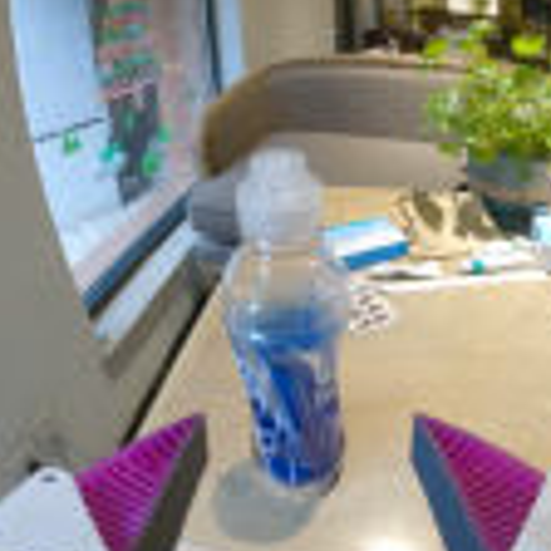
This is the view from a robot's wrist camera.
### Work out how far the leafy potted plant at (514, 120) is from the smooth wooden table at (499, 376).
36.1 cm

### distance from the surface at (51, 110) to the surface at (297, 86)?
94.0 cm

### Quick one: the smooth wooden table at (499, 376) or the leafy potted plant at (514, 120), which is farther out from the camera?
the leafy potted plant

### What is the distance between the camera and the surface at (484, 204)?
58.8 cm

